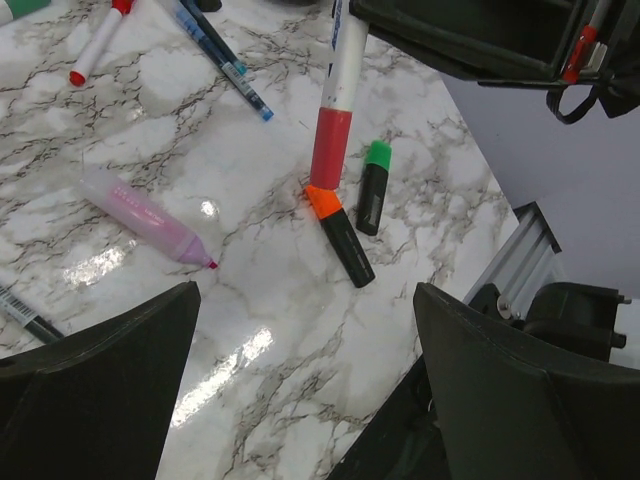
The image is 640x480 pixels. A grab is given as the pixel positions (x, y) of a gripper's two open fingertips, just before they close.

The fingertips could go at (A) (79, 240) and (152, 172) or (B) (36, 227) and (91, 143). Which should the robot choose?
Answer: A

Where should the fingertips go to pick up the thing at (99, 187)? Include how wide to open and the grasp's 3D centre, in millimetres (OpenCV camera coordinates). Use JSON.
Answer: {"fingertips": [[131, 252], [171, 203]], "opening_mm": 45, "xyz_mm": [-117, -12, 268]}

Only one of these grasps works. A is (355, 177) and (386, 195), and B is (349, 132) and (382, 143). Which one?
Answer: A

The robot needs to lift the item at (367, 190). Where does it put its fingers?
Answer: [[354, 177], [386, 196]]

